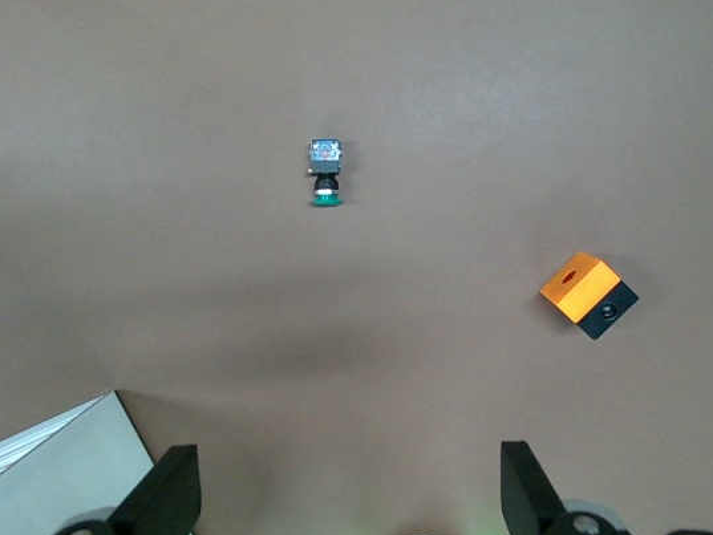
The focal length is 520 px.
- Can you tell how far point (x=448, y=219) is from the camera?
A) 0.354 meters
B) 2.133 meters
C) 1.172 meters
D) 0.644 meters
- D
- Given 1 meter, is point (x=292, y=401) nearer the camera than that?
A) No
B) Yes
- B
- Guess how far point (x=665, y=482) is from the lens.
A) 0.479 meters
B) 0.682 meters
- B
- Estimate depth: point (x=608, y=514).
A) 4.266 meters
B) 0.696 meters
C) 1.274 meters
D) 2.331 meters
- B
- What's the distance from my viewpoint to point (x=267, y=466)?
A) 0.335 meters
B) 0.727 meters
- B
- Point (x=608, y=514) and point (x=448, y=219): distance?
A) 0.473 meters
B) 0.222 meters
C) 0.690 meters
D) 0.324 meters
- A
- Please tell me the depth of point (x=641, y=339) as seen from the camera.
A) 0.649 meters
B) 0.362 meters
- A
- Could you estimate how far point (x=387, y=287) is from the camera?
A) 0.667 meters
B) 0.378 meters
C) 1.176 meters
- A
